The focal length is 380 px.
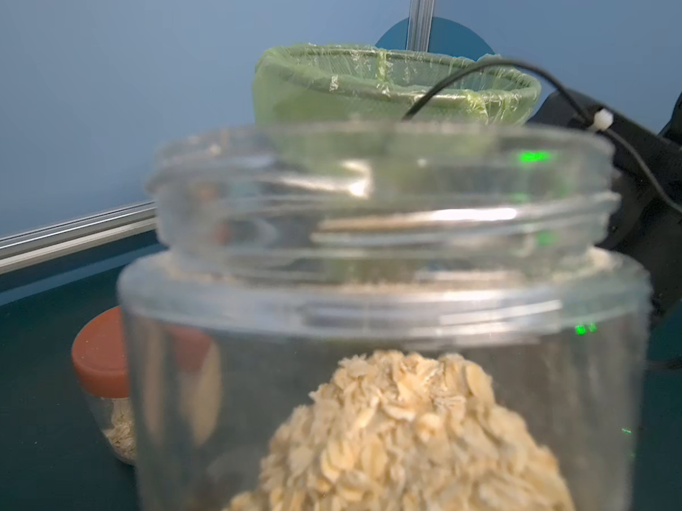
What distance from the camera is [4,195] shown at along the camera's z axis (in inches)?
17.68

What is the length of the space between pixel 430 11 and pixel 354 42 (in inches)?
6.72

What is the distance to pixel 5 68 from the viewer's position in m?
0.41

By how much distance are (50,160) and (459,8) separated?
2.204ft

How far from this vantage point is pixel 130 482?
0.32 m

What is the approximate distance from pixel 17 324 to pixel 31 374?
0.08m

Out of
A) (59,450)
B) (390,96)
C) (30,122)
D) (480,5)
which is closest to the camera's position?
(390,96)

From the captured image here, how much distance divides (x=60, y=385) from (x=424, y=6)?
0.77 meters

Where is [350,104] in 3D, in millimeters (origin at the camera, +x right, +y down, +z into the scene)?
(8, -98, 264)

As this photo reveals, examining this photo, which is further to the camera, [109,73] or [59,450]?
[109,73]

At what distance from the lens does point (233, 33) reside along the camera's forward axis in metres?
0.54

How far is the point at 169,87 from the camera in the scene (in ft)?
1.69

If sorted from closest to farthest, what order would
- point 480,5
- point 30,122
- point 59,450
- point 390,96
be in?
point 390,96, point 59,450, point 30,122, point 480,5

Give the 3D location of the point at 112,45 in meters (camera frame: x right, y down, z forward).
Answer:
(-0.258, -0.225, 0.456)

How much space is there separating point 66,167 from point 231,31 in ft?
0.87

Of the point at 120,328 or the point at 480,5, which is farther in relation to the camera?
the point at 480,5

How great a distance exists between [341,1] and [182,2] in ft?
0.86

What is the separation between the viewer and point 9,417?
1.174 feet

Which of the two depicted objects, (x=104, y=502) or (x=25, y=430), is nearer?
(x=104, y=502)

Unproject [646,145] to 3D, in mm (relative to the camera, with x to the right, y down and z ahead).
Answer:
(146, -49, 167)

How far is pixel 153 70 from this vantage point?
0.49 metres

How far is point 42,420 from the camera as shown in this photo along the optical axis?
0.36 metres

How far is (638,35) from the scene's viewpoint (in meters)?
0.52
